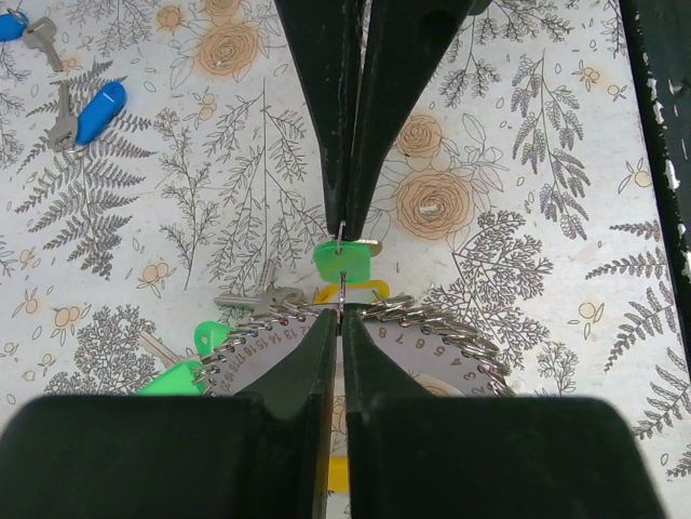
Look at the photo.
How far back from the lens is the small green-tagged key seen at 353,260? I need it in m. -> Roughly 0.154 meters.
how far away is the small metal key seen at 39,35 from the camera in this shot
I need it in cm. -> 30.5 centimeters, roughly.
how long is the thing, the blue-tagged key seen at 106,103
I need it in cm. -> It's 4.7 centimeters long.
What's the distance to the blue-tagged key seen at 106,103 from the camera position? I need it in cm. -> The blue-tagged key seen at 106,103 sits about 27.2 centimeters away.
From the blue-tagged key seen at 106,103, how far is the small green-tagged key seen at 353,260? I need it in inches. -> Straight line: 8.9 inches.
